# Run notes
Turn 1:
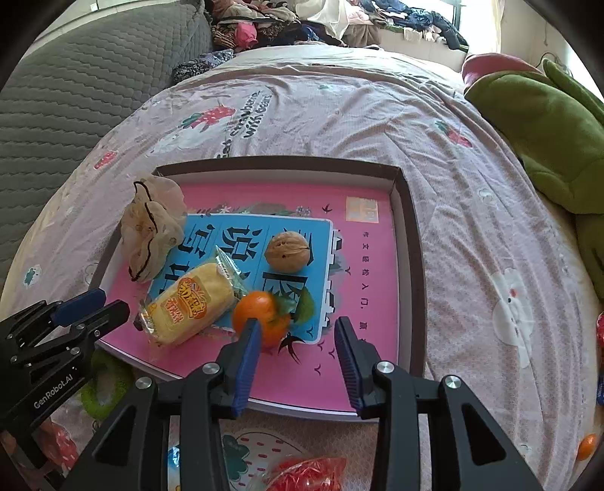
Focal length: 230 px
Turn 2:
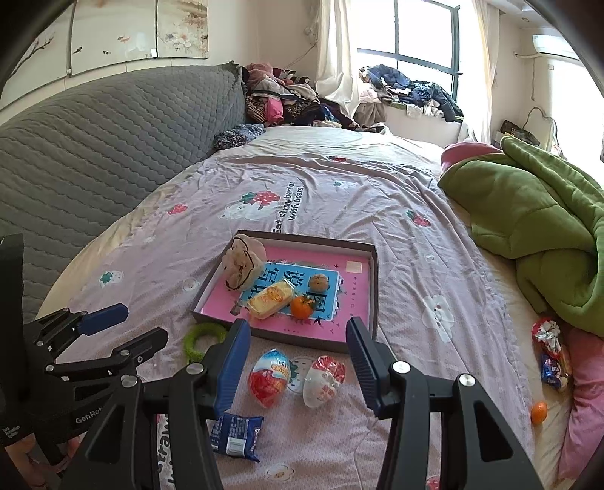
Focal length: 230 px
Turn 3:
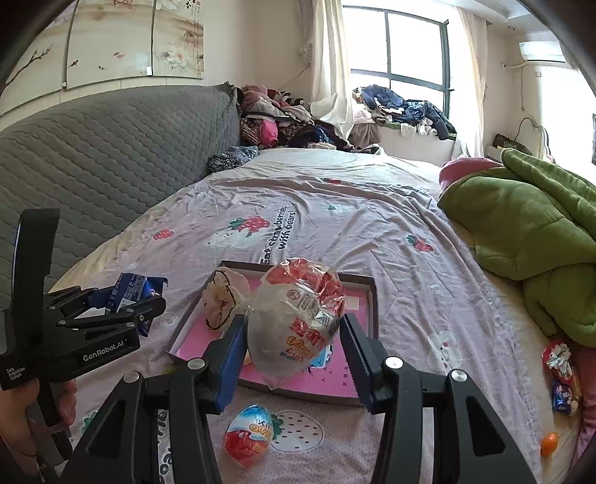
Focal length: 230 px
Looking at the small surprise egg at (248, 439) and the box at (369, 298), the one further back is the box.
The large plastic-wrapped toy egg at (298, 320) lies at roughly 10 cm from the camera.
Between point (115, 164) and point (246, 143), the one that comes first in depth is point (115, 164).
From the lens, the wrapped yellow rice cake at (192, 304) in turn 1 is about 15 cm away.
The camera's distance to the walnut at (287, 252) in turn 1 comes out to 17 cm.
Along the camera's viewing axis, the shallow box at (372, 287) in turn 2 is 41 cm out.
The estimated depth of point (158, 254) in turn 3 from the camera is 52 cm.
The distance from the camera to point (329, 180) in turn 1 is 23 cm.
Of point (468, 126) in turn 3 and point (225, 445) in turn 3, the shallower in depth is point (225, 445) in turn 3.
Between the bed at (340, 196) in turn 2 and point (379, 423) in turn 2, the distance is 57 cm.
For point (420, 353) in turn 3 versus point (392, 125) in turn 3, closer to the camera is point (420, 353) in turn 3.
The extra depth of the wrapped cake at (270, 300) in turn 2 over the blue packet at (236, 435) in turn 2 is 16 cm.
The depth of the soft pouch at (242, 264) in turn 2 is 41 cm.
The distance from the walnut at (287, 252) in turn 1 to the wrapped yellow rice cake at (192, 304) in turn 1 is 8 cm.
